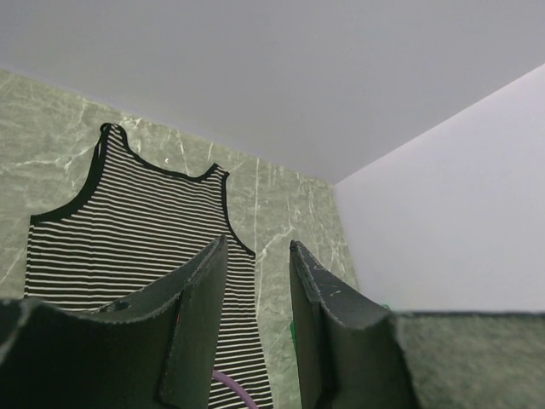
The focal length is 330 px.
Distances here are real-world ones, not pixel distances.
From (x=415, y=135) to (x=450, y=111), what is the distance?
0.110m

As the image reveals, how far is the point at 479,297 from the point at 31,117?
99.5cm

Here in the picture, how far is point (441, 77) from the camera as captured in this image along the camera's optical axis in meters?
0.760

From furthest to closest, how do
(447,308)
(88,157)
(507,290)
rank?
(447,308) → (507,290) → (88,157)

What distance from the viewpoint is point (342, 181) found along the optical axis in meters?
1.132

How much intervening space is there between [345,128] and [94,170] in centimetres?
59.9

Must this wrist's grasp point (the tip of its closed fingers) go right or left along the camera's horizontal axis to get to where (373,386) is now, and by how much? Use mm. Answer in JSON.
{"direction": "right", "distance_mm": 19}

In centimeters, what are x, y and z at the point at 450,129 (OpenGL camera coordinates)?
(49.2, 21.2, -90.7)

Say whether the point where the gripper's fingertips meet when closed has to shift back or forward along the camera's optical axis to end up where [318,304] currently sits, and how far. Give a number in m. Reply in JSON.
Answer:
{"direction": "back", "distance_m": 0.071}

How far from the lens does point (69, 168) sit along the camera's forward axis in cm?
53.9

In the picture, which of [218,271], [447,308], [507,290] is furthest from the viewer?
[447,308]

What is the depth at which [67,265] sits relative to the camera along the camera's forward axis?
476 millimetres

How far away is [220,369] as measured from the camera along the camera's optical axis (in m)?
0.572

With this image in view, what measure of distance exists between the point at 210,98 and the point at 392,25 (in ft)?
1.224

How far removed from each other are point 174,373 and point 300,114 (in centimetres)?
76.2

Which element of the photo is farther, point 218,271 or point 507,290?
point 507,290

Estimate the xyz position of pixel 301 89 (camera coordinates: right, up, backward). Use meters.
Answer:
(0.064, 0.250, -0.714)

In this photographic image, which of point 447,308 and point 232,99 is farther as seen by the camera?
point 447,308

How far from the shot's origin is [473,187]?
84.4 centimetres

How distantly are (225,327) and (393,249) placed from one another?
22.51 inches

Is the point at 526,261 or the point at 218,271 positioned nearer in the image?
the point at 218,271

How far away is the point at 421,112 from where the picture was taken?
0.872 meters

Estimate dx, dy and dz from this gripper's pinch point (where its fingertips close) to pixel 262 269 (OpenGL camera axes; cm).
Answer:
(-1.3, -12.3, -59.5)

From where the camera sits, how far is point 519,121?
2.606ft

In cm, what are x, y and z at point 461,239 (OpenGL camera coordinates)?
(48.6, -8.2, -84.3)

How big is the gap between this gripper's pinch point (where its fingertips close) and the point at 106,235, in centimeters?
46.5

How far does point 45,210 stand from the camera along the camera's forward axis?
0.488 m
